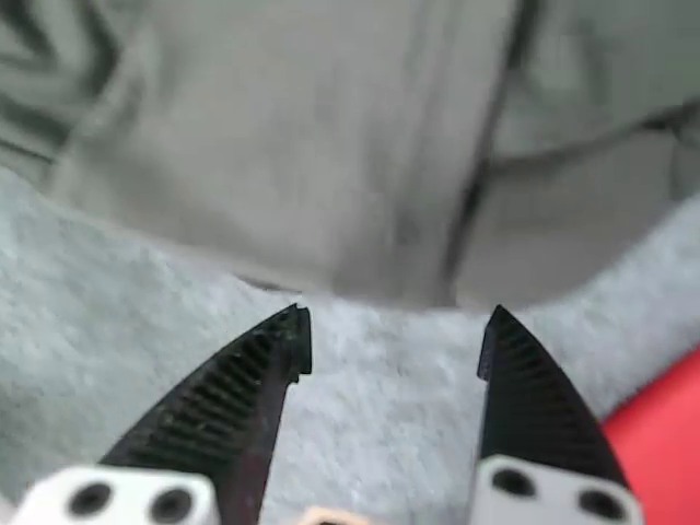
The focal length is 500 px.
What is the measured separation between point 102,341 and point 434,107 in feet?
0.57

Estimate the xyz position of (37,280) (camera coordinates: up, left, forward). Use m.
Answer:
(-0.011, 0.130, 0.213)

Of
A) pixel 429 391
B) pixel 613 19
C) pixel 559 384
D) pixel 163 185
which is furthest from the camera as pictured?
pixel 429 391

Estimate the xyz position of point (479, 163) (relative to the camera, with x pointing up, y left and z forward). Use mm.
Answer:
(32, -48, 175)

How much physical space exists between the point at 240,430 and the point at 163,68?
0.431ft

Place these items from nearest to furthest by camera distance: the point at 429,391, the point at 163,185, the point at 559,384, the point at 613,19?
the point at 559,384 < the point at 613,19 < the point at 163,185 < the point at 429,391

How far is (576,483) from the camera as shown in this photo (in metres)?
0.07

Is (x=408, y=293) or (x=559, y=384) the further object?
(x=408, y=293)

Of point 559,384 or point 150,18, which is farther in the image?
point 150,18

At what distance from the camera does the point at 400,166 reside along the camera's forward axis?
17.6 cm

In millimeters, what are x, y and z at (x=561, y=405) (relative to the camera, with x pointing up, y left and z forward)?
(-29, -42, 96)

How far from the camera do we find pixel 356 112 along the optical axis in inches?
6.70

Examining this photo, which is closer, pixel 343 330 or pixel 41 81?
pixel 41 81

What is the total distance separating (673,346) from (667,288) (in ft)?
0.08

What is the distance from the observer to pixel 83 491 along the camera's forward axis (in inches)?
2.92

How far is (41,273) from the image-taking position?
21.1 cm

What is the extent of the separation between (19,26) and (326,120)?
0.348ft

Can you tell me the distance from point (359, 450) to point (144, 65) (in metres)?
0.19

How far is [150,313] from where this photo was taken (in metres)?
0.21

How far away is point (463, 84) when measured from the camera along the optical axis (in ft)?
0.54

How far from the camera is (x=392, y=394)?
226 millimetres

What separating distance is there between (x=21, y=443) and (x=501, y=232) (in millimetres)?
254

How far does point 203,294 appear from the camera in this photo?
21.0 cm
